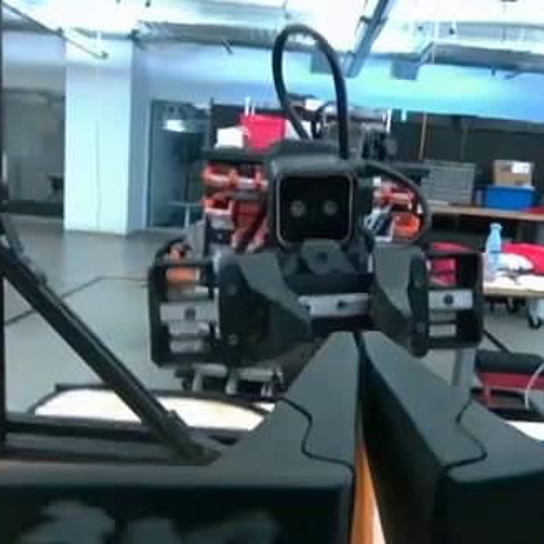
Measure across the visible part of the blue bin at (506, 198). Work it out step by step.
Physical size ≈ 35.5 cm
Edges: (484, 198), (533, 198)
Size in the image = 533 - 484 = 49 px
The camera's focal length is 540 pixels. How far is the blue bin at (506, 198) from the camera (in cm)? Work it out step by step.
Distance from the camera = focal length * physical size / size in the image = 540 * 35.5 / 49 = 391.2 cm
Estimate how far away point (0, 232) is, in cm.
52.4
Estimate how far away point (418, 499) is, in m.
0.068
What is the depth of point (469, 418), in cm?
6.9
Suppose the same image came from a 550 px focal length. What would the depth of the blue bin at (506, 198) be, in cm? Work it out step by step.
Distance from the camera = focal length * physical size / size in the image = 550 * 35.5 / 49 = 398.5 cm
